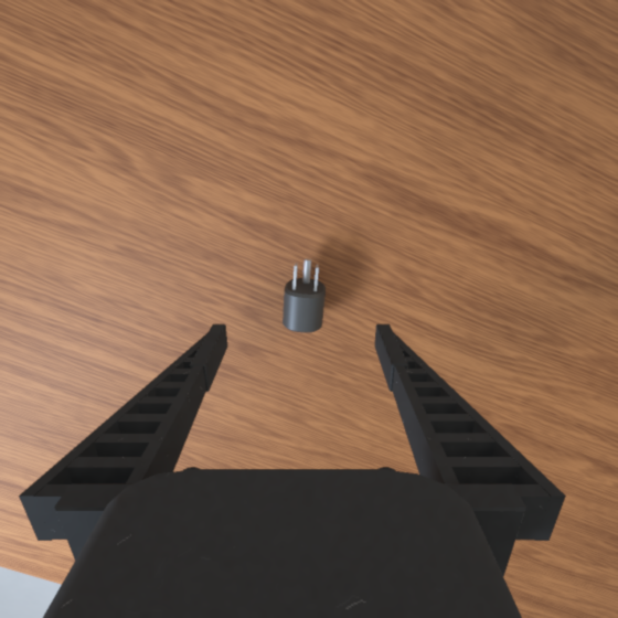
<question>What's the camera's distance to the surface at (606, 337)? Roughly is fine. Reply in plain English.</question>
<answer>The surface at (606, 337) is at a depth of 0.25 meters.</answer>
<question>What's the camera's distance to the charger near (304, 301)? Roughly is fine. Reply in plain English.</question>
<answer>The charger near (304, 301) is at a depth of 0.22 meters.</answer>
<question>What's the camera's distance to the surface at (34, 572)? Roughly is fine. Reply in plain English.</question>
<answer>The surface at (34, 572) is at a depth of 0.41 meters.</answer>
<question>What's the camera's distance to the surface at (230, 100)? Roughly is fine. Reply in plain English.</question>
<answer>The surface at (230, 100) is at a depth of 0.20 meters.</answer>
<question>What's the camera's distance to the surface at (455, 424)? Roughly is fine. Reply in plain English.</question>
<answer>The surface at (455, 424) is at a depth of 0.10 meters.</answer>
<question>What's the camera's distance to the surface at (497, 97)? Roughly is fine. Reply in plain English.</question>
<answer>The surface at (497, 97) is at a depth of 0.19 meters.</answer>
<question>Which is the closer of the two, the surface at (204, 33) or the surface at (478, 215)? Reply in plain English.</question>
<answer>In this photo, of the surface at (204, 33) and the surface at (478, 215), the one closer to the camera is the surface at (204, 33).</answer>
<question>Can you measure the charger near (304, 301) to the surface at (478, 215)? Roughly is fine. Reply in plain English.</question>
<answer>The 3D distance between the charger near (304, 301) and the surface at (478, 215) comes to 0.11 meters.</answer>
